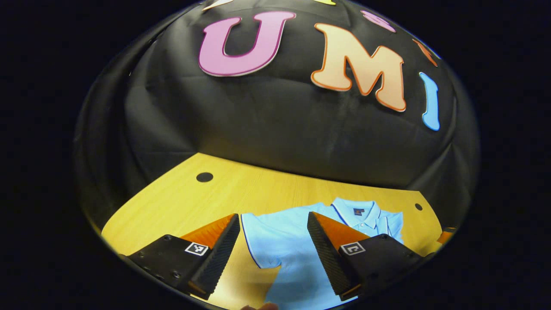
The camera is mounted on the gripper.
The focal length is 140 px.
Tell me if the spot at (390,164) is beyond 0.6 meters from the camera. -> No.
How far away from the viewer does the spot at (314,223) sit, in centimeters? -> About 12.3 centimeters.
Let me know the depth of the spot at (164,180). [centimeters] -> About 29.3 centimeters.
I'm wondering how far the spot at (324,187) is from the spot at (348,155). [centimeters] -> About 13.6 centimeters.
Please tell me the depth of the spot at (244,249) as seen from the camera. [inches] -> About 7.2 inches.
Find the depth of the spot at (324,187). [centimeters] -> About 38.8 centimeters.
